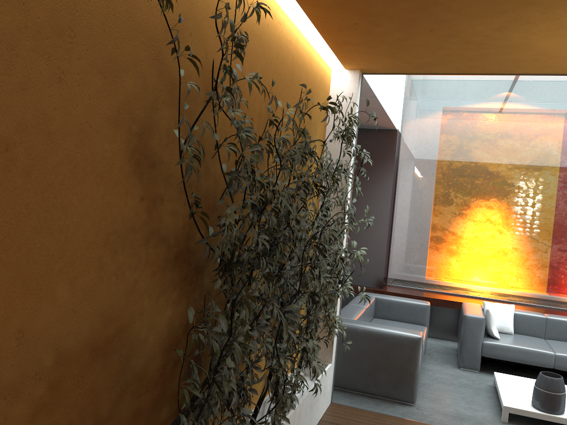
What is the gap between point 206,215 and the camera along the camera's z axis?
1992 millimetres

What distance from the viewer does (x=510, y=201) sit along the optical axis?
23.8ft

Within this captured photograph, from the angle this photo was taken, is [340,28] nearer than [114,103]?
No

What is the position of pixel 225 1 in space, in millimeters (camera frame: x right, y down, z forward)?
(-278, -1014, 2358)

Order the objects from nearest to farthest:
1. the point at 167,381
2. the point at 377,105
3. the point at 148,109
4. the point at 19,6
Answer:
the point at 19,6 < the point at 148,109 < the point at 167,381 < the point at 377,105

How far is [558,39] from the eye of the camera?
3.16 m

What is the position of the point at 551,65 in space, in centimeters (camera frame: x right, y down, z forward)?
(202, -111, 370)

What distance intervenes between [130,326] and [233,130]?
1155 mm

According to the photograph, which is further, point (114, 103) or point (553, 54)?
point (553, 54)

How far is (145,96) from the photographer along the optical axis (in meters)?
1.83

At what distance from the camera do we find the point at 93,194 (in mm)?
1615

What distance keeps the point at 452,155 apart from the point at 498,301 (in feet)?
7.49

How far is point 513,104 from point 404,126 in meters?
1.58

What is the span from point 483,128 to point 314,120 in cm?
437

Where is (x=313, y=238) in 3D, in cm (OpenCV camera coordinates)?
(14, 12, 228)

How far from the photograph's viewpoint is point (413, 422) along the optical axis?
13.8 ft

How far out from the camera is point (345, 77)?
4.32m

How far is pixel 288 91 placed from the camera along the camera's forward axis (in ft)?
10.9

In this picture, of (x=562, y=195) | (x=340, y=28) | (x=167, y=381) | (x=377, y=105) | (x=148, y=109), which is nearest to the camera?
(x=148, y=109)

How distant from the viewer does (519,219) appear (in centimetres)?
720

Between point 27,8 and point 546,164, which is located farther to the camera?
point 546,164

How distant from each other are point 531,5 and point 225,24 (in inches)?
73.6

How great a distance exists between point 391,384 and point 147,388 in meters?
3.16
